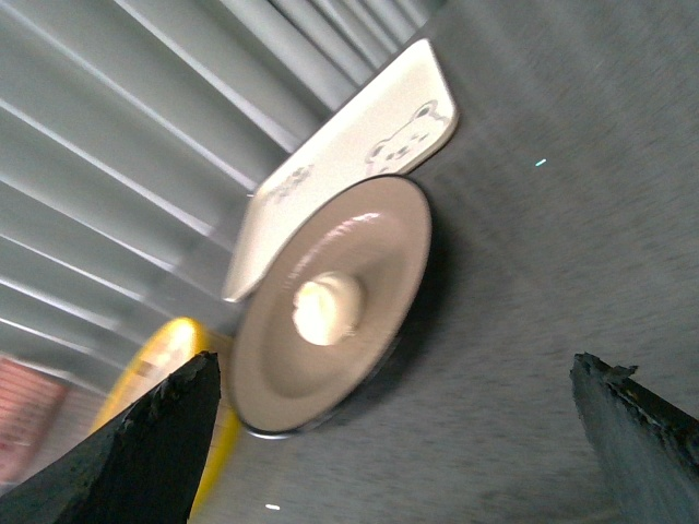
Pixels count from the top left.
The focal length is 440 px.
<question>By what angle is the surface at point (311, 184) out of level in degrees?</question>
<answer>1</answer>
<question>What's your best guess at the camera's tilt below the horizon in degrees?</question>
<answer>29</answer>
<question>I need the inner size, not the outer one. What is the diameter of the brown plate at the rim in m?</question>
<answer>0.199</answer>
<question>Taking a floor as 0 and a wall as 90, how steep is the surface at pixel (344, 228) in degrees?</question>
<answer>31</answer>
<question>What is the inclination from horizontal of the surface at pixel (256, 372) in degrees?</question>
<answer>26</answer>
